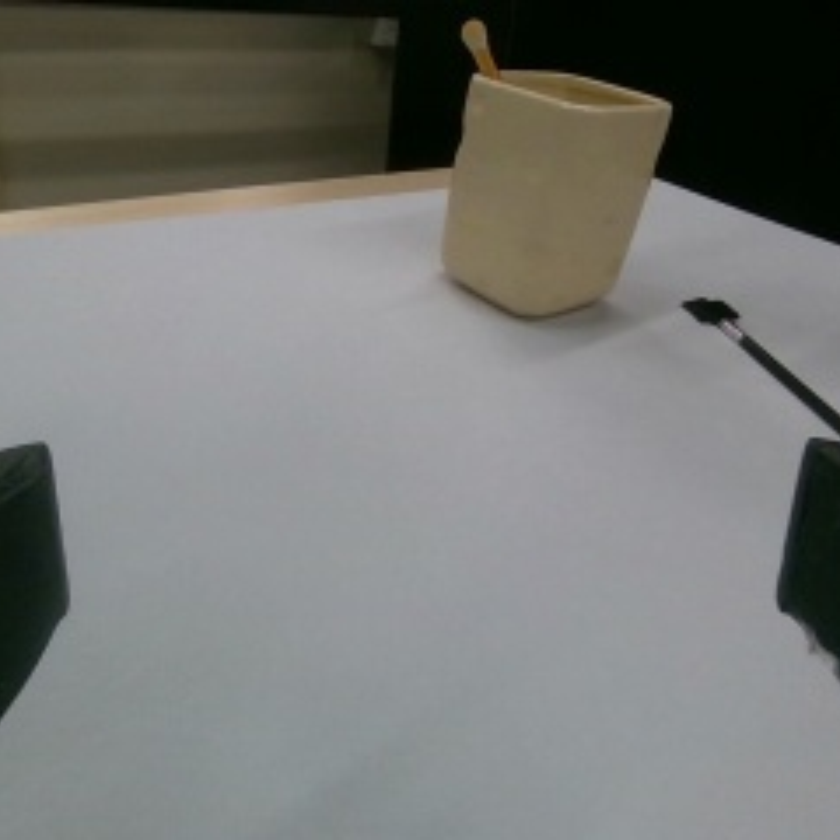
Along the camera's viewing axis, the black brush is 384 millimetres out.
The cup sits 365 millimetres from the camera.
The true width of the cup is 98 millimetres.
The black brush at [789, 376] lies at a distance from the cup at [551, 194] of about 155 millimetres.
